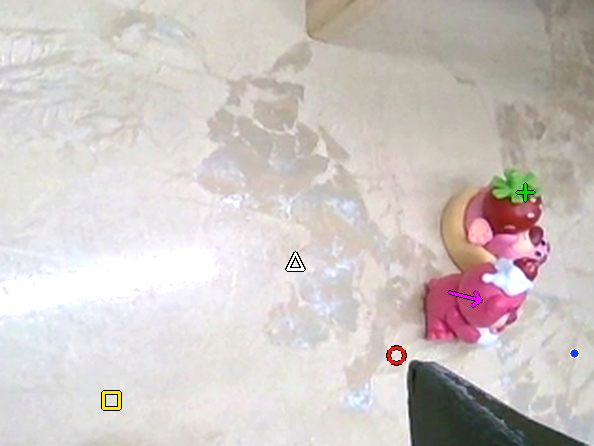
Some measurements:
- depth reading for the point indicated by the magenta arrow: 15.2in
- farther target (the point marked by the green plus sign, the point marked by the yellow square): the point marked by the green plus sign
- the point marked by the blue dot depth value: 18.9in
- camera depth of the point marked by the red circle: 15.7in
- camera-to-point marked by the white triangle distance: 14.9in
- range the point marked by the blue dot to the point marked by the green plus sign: 5.4in
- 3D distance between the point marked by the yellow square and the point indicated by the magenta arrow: 7.7in
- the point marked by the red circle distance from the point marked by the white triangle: 3.1in
